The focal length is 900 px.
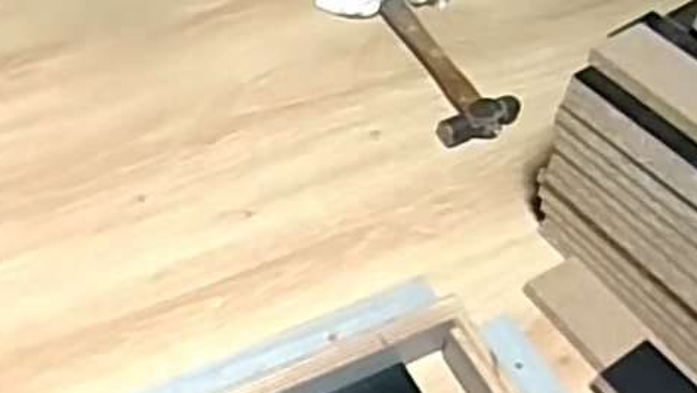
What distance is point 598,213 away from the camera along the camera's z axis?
2.165ft

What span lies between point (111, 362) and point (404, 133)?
32.6cm

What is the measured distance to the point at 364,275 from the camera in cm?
69.5

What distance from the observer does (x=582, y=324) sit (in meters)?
0.673

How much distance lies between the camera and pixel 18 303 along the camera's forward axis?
2.167 ft

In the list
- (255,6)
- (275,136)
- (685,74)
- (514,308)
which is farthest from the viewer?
(255,6)

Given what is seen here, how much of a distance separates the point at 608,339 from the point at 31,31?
59.4 cm

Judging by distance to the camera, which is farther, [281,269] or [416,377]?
[281,269]

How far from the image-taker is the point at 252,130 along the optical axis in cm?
79.5

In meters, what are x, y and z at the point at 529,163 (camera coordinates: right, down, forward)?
(0.155, -0.029, 0.786)

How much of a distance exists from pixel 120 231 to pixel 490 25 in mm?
422

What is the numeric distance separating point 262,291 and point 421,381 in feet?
0.456

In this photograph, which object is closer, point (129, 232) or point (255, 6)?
point (129, 232)

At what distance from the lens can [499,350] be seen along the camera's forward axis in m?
0.645

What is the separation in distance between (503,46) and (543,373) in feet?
1.184

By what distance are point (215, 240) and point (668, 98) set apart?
35.1cm

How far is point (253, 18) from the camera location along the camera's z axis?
88.7cm

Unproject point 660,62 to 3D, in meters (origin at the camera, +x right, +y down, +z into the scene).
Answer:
(0.205, -0.089, 0.604)

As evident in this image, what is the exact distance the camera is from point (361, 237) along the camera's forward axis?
0.730 meters

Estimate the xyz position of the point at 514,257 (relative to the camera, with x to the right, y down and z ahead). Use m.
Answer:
(0.130, 0.048, 0.721)

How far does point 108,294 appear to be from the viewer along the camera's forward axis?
2.211 ft

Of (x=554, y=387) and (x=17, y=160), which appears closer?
(x=554, y=387)

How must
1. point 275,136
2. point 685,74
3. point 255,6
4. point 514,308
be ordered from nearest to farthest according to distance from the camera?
point 685,74 < point 514,308 < point 275,136 < point 255,6
